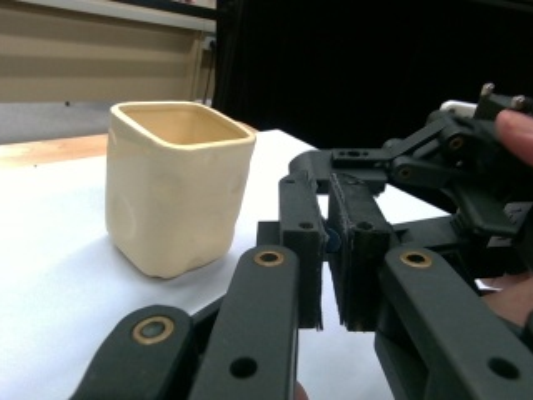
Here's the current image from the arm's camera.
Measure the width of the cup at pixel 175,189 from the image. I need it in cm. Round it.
10 cm

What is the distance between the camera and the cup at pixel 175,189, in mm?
228 mm

